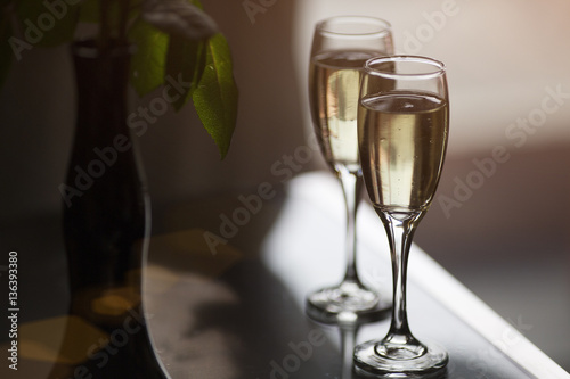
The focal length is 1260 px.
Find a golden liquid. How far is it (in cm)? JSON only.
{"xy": [338, 104], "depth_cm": 86.8}
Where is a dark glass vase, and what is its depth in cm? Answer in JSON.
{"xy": [104, 230], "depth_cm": 83.7}
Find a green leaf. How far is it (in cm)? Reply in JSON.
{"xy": [218, 93], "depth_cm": 77.0}
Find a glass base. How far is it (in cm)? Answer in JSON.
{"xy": [399, 360], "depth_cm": 81.1}
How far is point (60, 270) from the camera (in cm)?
94.7
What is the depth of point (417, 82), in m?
0.762
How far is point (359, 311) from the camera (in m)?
0.894
